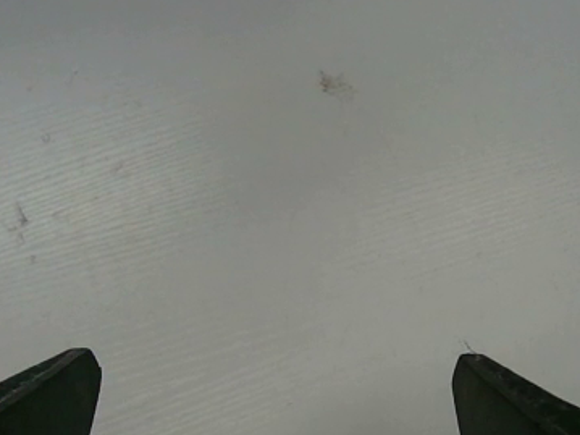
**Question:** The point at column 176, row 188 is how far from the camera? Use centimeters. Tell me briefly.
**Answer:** 36.7 centimetres, roughly.

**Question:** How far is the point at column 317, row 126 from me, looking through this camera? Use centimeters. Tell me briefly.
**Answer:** 38.2 centimetres, roughly.

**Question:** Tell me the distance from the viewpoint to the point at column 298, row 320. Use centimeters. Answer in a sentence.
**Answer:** I'd say 36.6 centimetres.

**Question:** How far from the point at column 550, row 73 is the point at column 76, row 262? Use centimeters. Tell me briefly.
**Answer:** roughly 31.0 centimetres

